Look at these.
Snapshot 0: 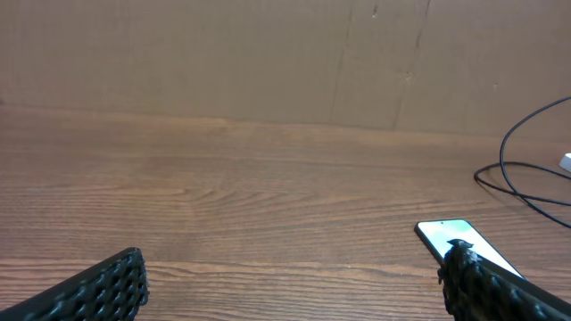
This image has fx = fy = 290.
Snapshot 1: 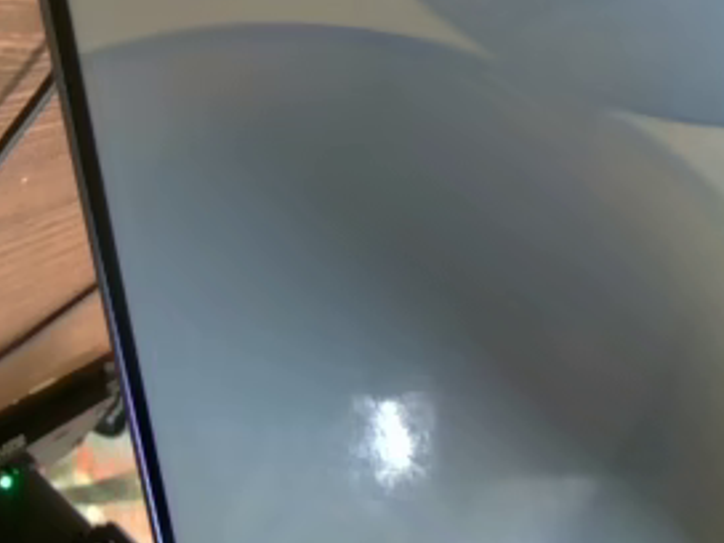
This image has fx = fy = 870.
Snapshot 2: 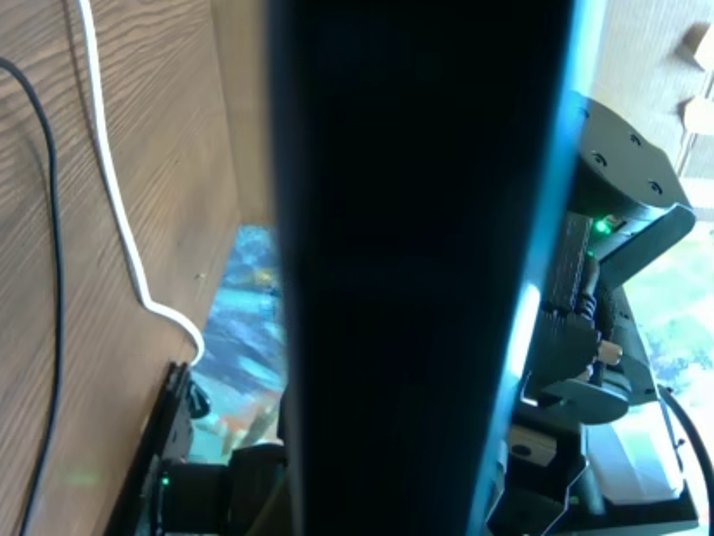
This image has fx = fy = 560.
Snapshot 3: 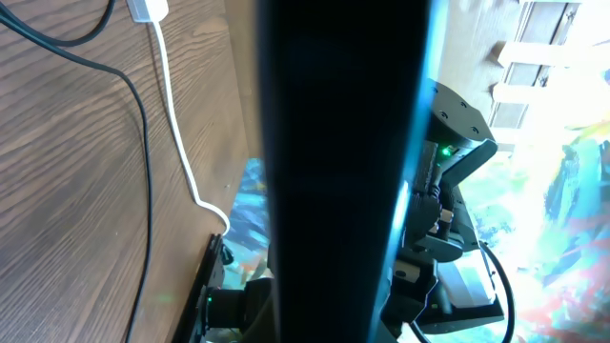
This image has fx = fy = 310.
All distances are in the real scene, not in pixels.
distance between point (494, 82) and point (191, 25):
812 millimetres
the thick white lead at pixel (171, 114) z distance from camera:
466 millimetres
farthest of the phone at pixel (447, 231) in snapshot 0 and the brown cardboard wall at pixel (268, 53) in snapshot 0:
The brown cardboard wall
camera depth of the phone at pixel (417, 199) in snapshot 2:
46 millimetres
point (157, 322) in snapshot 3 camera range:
425 millimetres
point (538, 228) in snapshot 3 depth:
1209 millimetres
